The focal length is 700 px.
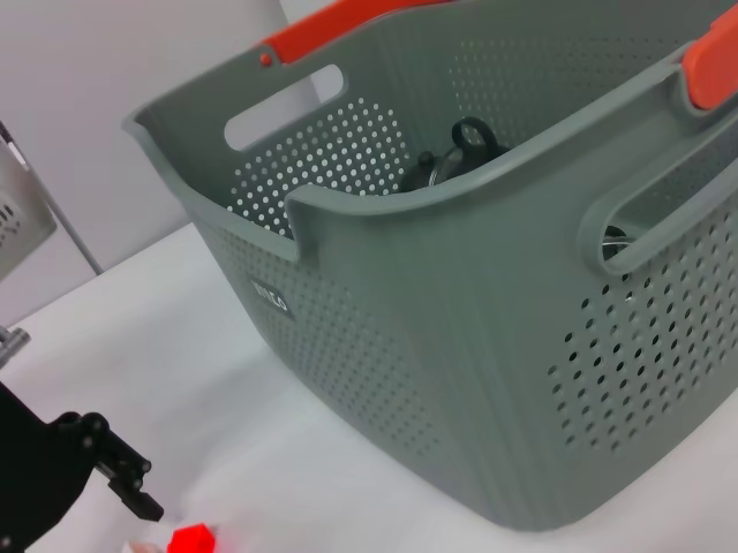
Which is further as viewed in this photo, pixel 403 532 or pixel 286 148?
pixel 286 148

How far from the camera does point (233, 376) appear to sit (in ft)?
1.731

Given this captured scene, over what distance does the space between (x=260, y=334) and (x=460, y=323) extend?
343mm

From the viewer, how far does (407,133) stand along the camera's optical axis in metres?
0.577

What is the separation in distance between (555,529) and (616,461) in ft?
0.139

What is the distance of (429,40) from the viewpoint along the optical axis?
0.542 m

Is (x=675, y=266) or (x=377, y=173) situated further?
(x=377, y=173)

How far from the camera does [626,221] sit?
0.485m

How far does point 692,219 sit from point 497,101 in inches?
11.08

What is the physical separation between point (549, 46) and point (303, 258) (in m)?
0.265

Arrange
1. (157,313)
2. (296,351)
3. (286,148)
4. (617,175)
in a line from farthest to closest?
1. (157,313)
2. (286,148)
3. (296,351)
4. (617,175)

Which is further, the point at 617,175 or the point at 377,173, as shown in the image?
the point at 377,173

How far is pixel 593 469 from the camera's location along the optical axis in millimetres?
305

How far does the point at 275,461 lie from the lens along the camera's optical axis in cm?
43.6

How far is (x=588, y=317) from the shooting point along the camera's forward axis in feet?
0.855

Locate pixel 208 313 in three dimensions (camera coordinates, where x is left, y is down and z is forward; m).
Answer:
(0.148, 0.030, 0.619)

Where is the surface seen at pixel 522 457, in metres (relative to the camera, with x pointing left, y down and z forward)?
(-0.059, 0.072, 0.283)

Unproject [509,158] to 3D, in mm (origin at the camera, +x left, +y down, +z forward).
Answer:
(-40, -37, 212)

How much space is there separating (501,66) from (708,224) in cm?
26.1

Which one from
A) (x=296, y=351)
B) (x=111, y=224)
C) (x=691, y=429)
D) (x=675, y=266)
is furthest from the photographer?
(x=111, y=224)

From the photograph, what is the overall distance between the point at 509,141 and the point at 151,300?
1.233 ft

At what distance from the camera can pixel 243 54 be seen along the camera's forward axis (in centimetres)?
51.2

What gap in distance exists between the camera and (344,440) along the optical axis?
42.8 cm
